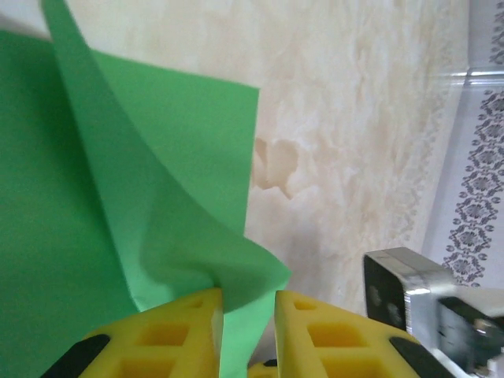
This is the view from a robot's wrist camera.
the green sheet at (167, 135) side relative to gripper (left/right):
Left.
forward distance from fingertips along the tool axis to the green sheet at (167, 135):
25 mm.
